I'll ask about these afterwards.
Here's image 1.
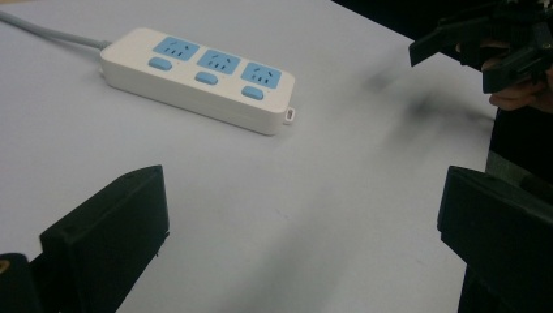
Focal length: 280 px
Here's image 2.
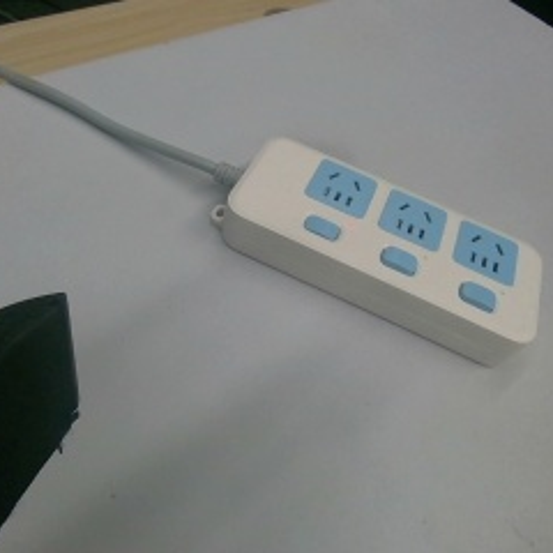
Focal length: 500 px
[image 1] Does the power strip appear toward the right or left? left
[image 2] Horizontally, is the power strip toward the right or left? right
